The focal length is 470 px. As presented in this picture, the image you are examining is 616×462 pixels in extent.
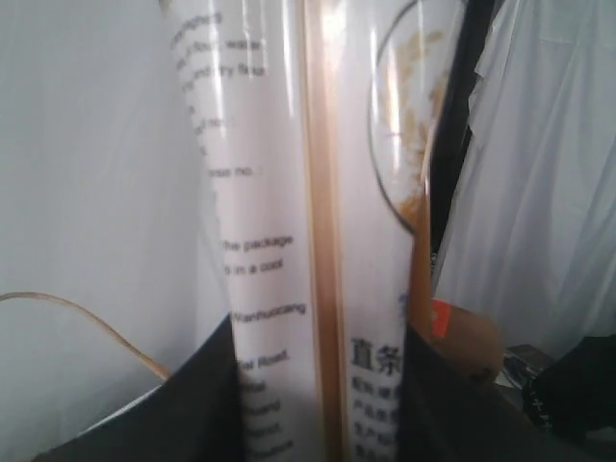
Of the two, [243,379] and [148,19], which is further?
[148,19]

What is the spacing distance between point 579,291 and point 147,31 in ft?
5.839

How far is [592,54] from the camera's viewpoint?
1.785 m

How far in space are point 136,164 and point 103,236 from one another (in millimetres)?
96

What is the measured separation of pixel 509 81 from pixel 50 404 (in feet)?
6.637

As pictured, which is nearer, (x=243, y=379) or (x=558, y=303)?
(x=243, y=379)

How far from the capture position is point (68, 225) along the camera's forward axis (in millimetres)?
528

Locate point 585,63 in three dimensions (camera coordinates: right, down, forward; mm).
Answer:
(1052, -552, 1802)

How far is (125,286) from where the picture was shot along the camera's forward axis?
61.9 cm

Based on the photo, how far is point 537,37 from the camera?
1.937m

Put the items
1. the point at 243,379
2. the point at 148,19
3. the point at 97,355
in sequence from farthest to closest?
the point at 97,355 → the point at 148,19 → the point at 243,379

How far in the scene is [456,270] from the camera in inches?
84.85

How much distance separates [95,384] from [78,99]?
36.1 centimetres

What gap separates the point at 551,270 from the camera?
1.858 m

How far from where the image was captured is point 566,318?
1.801m

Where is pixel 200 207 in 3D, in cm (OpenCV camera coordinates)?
(-15.9, -0.3, 71.3)

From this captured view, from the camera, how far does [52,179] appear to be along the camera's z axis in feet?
1.637

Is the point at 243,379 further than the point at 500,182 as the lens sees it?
No

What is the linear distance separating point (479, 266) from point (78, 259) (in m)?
1.844

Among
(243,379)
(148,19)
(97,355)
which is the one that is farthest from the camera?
(97,355)

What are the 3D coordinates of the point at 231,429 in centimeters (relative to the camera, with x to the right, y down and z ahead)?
(-1.0, 3.0, 6.6)

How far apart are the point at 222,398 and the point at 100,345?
611 millimetres

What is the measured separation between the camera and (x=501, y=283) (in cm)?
199.8
